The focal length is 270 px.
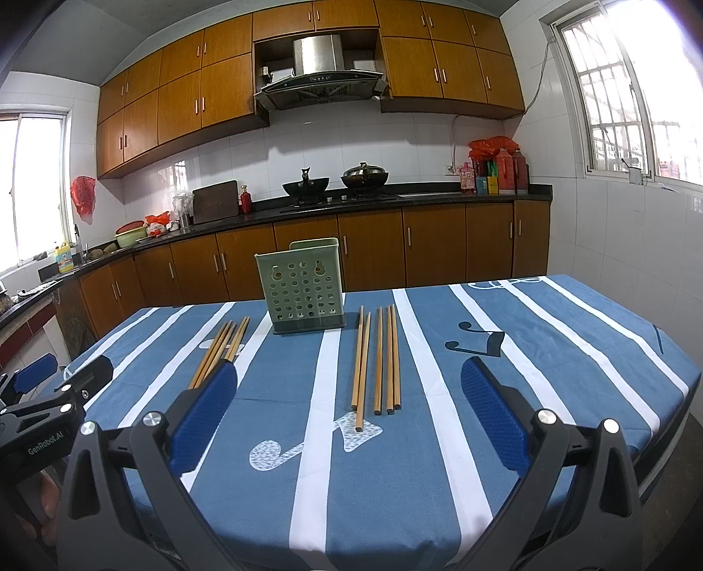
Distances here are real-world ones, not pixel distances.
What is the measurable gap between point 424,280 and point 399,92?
1287 mm

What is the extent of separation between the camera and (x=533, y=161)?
1592mm

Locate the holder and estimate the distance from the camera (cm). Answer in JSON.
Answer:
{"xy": [303, 286], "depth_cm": 43.0}

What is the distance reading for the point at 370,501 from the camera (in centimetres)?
16.9

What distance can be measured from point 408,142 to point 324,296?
1.925m

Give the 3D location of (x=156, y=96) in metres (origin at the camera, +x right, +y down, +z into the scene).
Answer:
(-1.512, -1.485, 1.284)

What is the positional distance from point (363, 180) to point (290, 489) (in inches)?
66.98

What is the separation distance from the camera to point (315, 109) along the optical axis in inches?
69.94

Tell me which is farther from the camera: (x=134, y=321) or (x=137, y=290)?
(x=137, y=290)

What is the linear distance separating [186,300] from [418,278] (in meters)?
1.583

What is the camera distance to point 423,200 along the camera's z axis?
59.09 inches

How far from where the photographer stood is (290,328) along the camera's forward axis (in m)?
0.457

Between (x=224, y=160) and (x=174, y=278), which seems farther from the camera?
(x=224, y=160)

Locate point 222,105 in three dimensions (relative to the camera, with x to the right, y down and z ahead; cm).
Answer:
(-87.1, -124.5, 139.2)

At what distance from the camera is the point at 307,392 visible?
31.0cm

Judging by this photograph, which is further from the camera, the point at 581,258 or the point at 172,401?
the point at 581,258

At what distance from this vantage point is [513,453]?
0.061 meters

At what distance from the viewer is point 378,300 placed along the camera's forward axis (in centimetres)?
55.5
